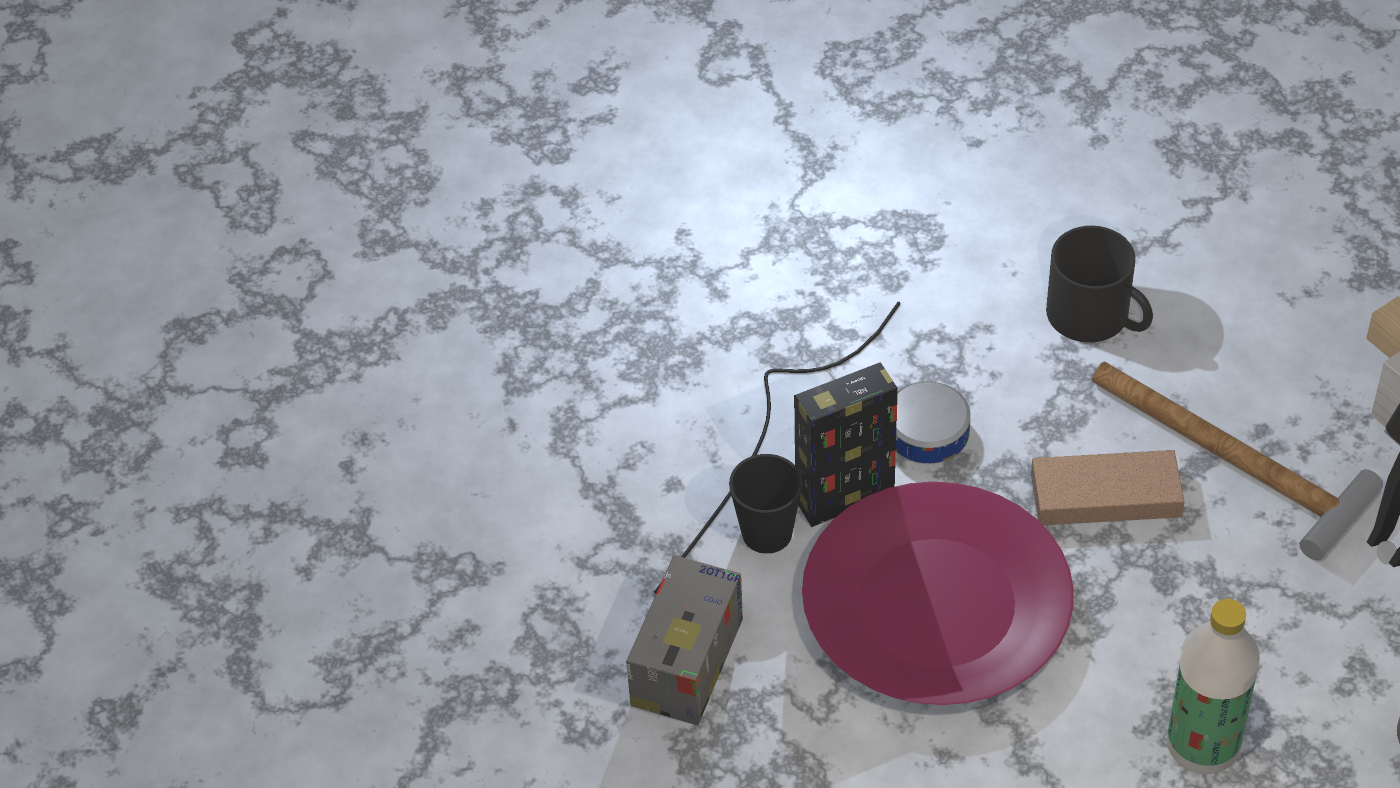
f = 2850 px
From the lens, the box @ [845, 441] is about 2.75 m away.
The distance between the lens and the plate @ [937, 593] is 2.78 m.
Checking the surface at [1066, 154] against the coin @ [1386, 551], the farther from the camera turns out to be the surface at [1066, 154].
Along the camera's viewing axis, the surface at [1131, 474] is 2.83 m out.
The z-distance from the camera to the surface at [270, 182] is 3.16 m.
